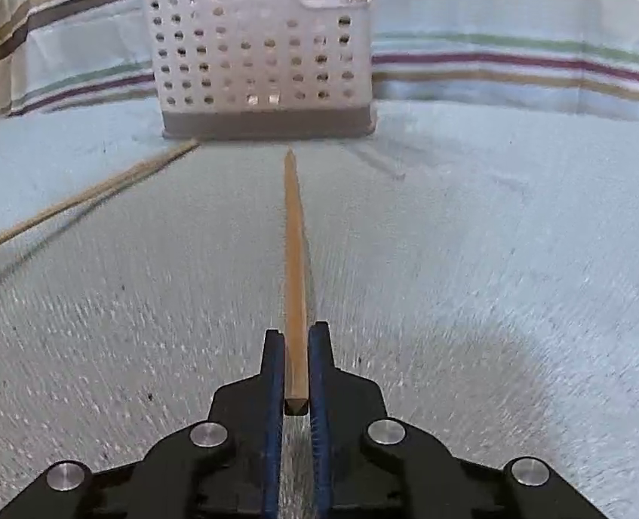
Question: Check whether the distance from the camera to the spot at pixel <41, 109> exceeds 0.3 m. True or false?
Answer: True

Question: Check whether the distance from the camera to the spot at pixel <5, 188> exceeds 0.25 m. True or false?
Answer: True

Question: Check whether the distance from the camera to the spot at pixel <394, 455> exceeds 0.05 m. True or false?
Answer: True

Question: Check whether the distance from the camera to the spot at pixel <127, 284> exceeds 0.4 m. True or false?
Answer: False

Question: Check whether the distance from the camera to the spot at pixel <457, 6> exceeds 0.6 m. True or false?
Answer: False

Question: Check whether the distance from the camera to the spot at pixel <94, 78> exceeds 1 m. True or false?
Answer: False

